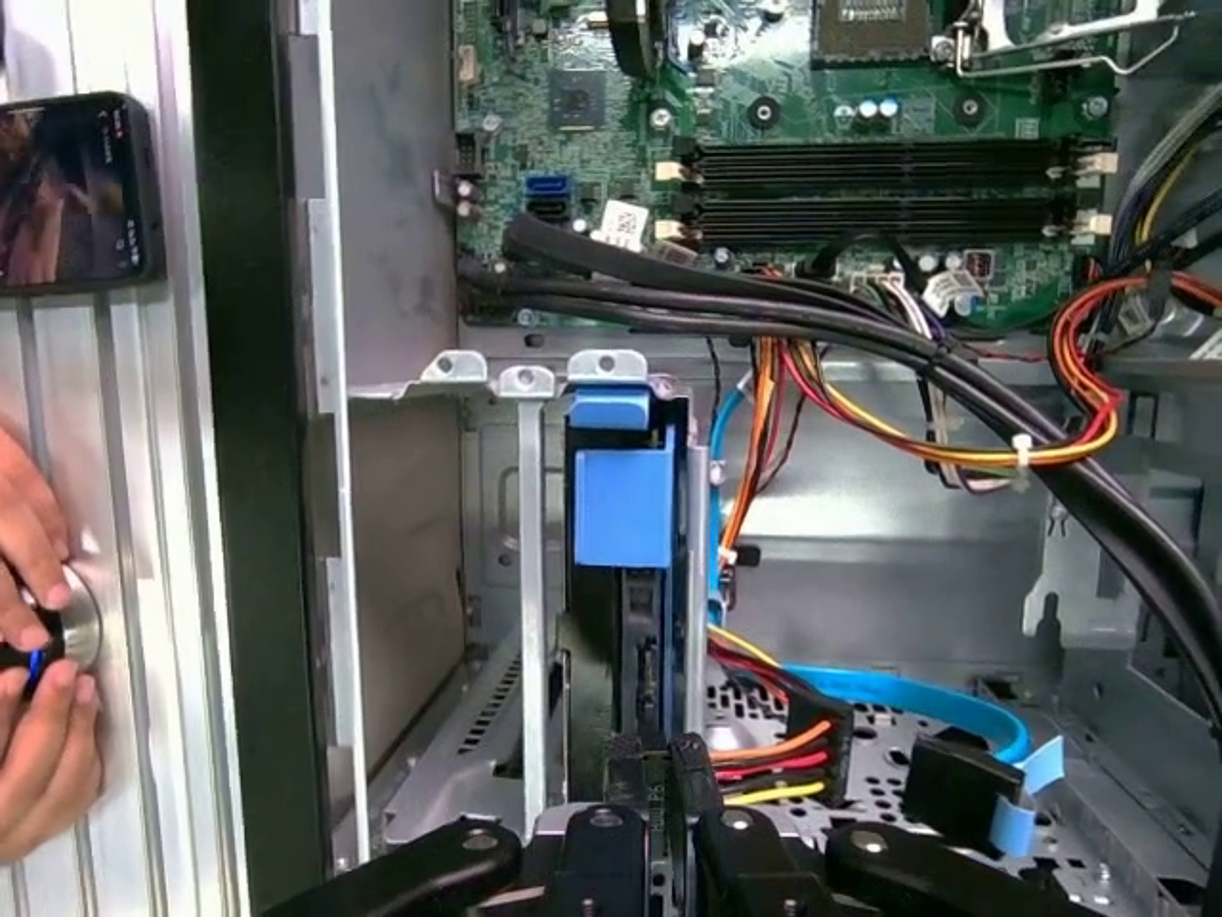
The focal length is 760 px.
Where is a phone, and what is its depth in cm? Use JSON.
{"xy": [79, 190], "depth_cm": 32.4}
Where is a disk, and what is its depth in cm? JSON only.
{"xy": [627, 518], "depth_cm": 16.8}
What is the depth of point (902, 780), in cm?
24.8
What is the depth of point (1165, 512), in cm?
29.4
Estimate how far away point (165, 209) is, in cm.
33.1
